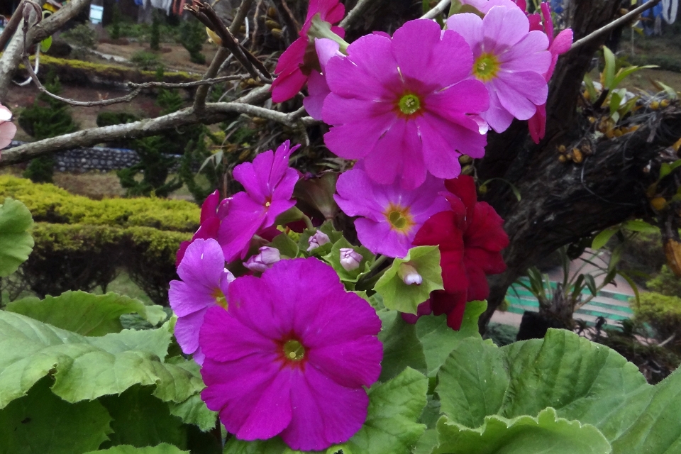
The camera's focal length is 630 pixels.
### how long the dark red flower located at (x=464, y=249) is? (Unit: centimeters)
close to 4.2 cm

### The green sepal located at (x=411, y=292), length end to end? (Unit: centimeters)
Probably 1.9 cm.

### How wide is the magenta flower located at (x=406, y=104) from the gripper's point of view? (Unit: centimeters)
It's about 4.2 cm across.

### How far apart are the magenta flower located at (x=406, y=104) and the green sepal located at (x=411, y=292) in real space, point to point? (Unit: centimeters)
4.9 cm or so.

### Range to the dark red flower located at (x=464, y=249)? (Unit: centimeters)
Roughly 17.6 cm.

